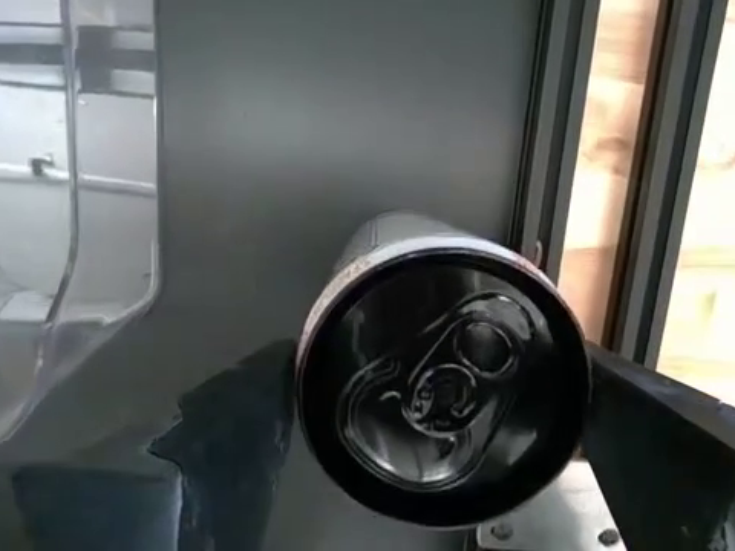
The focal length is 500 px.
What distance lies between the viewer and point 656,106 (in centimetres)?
22.2

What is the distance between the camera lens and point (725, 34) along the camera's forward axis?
0.215 m

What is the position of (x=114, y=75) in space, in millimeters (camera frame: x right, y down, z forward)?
(-117, -92, 233)

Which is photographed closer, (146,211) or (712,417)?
(712,417)

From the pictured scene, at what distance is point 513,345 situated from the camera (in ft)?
0.312

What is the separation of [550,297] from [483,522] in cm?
4.8

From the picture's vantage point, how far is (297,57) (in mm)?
232

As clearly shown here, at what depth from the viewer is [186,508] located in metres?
0.061

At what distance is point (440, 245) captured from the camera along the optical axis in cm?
9.3

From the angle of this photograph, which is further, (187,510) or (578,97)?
(578,97)

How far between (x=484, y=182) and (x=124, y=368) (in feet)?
0.674

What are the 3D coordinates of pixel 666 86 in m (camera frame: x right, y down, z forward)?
(0.134, -0.084, 0.217)

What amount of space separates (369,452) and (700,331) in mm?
217

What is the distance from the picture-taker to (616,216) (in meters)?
0.234

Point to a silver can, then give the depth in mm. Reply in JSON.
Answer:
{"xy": [441, 375], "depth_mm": 96}

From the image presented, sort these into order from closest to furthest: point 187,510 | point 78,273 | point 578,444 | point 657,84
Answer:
point 187,510
point 578,444
point 657,84
point 78,273

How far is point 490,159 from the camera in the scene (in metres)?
0.240

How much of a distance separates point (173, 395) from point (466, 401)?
0.207 metres
